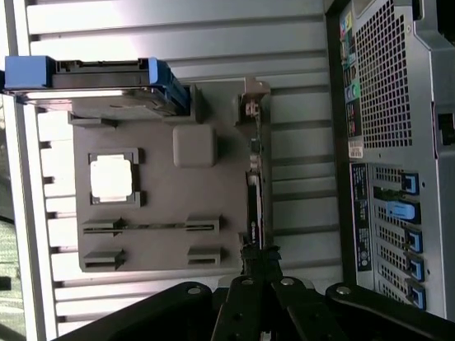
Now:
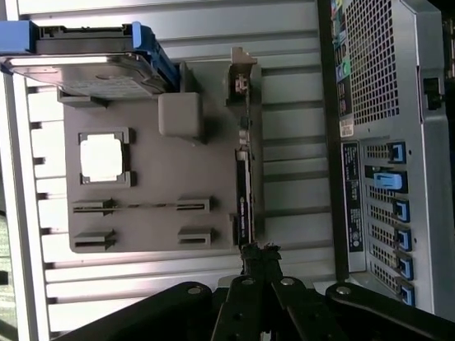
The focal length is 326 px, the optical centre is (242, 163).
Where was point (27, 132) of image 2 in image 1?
[37, 151]
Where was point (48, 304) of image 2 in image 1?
[57, 322]
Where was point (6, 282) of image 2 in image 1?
[9, 288]
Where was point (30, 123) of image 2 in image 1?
[40, 142]
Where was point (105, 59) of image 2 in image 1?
[121, 92]
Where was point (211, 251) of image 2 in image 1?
[220, 270]
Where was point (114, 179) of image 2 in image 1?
[124, 199]
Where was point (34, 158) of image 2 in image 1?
[43, 177]
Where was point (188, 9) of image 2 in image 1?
[197, 29]
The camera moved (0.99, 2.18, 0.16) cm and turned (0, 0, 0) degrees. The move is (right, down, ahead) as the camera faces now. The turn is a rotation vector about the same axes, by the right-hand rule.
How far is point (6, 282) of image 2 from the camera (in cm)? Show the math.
In image 1: (9, 288)
Lens distortion: small
With the camera's turn undone = (9, 288) rotated by (0, 0, 0) degrees = (9, 288)
Disparity in y = 288 - 282 = 6 px, too small to triangulate
Depth ≈ 123.2 cm
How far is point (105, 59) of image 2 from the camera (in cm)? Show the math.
In image 1: (121, 92)
Lens distortion: small
With the camera's turn undone = (121, 92) rotated by (0, 0, 0) degrees = (121, 92)
Disparity in y = 92 - 59 = 33 px
Pixels from centre = 92 - 163 = -71 px
Depth = (focal length × move down - pixels from centre × move ahead) / disparity = (326 × 2.18 - (-71) × 0.16) / 33 = (710.68 - (-11.36)) / 33 = 722.04 / 33 = 21.9 cm
